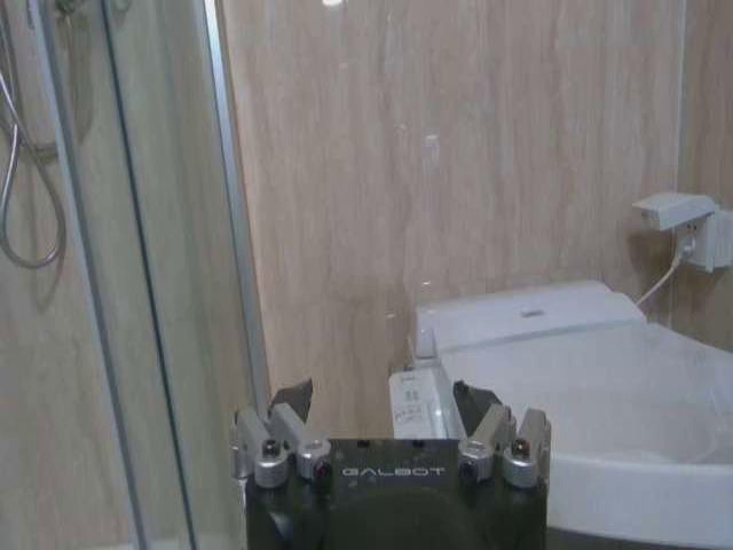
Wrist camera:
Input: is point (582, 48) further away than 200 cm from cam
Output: no
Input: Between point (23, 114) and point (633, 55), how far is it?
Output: 146.4 cm
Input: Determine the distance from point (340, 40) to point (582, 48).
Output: 58.1 cm
